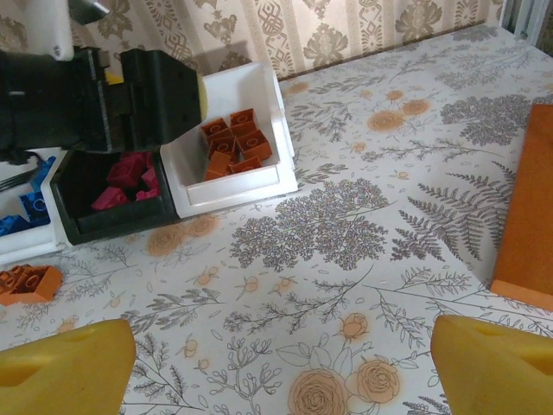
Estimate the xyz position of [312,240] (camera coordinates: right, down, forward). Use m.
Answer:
(0.030, 0.030, 0.308)

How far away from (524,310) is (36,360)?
26.9 cm

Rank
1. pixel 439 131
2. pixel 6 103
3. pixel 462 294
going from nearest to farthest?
pixel 6 103, pixel 462 294, pixel 439 131

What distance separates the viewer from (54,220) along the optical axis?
34.1 centimetres

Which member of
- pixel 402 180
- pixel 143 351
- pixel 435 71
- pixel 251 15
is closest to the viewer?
pixel 143 351

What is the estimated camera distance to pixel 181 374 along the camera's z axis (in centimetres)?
25.4

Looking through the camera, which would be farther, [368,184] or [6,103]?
[368,184]

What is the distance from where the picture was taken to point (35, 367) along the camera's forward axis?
0.071 m

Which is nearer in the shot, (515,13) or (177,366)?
(177,366)

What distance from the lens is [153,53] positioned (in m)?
0.214

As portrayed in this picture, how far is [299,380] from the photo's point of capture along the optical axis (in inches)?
9.09

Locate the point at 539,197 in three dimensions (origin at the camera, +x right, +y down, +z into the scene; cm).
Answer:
(20.3, -0.8, 26.0)

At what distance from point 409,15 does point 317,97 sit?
0.631ft

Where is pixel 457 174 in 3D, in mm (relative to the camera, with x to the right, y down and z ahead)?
(169, -31, 317)

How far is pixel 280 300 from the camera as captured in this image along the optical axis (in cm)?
27.6

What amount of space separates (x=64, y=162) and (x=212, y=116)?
0.593ft

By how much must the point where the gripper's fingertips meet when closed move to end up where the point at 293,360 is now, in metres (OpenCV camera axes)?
(0.009, 0.074, 0.148)

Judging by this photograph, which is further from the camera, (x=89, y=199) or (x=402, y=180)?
(x=89, y=199)

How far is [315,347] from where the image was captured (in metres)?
0.243

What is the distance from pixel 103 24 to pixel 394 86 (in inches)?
15.94

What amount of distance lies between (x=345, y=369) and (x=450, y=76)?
0.381m

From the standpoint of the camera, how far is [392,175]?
337 mm

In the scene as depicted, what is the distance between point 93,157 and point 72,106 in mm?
217

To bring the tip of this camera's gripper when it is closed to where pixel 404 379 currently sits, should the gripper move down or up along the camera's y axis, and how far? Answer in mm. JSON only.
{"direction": "down", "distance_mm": 76}

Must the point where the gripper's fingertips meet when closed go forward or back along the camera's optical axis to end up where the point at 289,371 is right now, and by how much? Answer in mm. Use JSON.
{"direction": "forward", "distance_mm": 144}

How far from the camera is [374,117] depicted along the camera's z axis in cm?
40.8

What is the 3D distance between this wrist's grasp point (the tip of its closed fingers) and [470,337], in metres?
0.046
